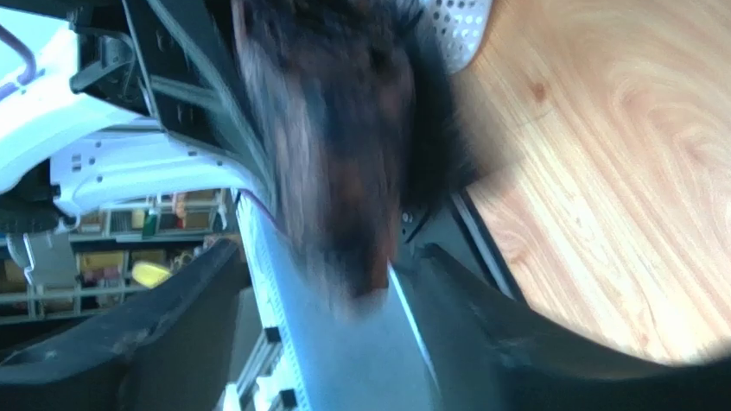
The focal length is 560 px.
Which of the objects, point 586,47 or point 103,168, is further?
point 103,168

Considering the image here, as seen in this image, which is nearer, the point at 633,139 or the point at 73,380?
the point at 73,380

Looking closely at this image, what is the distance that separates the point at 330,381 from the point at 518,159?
0.477 meters

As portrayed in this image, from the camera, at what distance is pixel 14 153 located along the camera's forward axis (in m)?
0.395

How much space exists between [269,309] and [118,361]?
980 mm

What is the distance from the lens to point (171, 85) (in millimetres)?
203

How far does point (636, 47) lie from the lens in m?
0.355

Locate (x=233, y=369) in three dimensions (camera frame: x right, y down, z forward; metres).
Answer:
(-0.278, 0.345, 1.169)

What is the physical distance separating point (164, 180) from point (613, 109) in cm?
37.2

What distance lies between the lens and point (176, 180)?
1.664ft

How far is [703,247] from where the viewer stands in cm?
32.6

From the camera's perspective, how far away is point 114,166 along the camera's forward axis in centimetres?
48.8

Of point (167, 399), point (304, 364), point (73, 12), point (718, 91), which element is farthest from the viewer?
point (304, 364)

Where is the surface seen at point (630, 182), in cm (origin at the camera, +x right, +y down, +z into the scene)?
(16.8, -1.5, 36.4)

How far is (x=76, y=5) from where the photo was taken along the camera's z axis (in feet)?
0.901

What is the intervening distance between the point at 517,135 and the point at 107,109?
30.7cm

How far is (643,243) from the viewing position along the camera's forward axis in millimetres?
359

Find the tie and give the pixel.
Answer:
(341, 120)
